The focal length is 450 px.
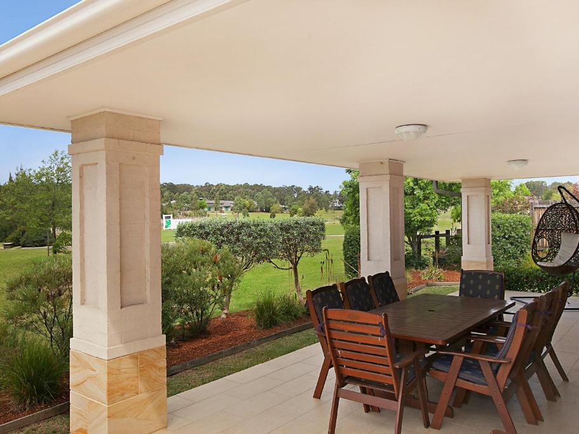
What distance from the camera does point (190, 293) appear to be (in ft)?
19.7

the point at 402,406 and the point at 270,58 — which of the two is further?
the point at 402,406

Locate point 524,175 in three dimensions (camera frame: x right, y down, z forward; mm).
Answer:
(4574, -804, 8830)

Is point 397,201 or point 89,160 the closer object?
point 89,160

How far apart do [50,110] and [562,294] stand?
4.48 m

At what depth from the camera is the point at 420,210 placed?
13.1 meters

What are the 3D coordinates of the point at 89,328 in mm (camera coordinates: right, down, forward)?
(-1473, 821, 3317)

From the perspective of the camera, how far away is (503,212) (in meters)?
16.8

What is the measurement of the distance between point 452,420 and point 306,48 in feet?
9.92

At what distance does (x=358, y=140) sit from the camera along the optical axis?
4.73 metres

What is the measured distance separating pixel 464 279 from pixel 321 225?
4935mm

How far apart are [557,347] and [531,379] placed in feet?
4.49

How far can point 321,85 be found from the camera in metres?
2.70

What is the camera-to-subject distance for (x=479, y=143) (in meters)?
5.03

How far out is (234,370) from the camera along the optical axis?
16.2ft

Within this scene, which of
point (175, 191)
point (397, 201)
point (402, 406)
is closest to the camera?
point (402, 406)

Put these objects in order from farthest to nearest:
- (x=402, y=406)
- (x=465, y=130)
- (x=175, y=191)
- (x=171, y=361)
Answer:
(x=175, y=191) → (x=171, y=361) → (x=465, y=130) → (x=402, y=406)

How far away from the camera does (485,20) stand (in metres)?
1.80

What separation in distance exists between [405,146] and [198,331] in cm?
375

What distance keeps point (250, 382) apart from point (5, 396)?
87.6 inches

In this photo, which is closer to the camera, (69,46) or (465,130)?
(69,46)

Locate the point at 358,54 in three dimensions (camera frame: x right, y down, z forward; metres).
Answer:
(0.33, -0.78, 2.17)

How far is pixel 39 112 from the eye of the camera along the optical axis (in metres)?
3.20
